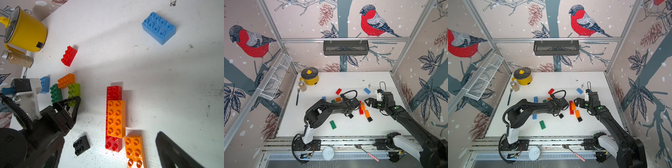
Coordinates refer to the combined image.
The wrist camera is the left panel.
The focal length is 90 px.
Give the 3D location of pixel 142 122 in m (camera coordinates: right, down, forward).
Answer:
(0.062, 0.074, 0.198)

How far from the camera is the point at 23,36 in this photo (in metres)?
0.416

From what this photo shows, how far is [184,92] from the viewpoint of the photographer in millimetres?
171

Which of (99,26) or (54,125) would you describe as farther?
(99,26)

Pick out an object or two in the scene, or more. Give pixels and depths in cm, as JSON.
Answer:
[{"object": "black square", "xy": [81, 145], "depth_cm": 23.8}, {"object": "orange brick", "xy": [116, 118], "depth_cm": 18.5}]

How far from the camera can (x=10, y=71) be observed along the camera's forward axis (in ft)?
1.944

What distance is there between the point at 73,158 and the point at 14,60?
0.529 m

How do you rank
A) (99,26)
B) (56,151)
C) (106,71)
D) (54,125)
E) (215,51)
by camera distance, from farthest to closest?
(99,26), (106,71), (54,125), (215,51), (56,151)

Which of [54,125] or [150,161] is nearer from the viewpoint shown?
[150,161]

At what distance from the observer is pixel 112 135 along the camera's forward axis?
0.183 m

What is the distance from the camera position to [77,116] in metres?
0.288

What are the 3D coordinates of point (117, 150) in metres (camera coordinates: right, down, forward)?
(0.011, 0.125, 0.193)

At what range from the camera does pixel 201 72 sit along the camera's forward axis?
16.5cm

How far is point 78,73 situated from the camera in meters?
0.320

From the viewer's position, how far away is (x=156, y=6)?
22.3cm

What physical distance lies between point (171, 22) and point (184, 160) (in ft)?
0.759

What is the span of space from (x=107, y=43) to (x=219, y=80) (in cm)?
24.6

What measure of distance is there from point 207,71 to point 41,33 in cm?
63.9
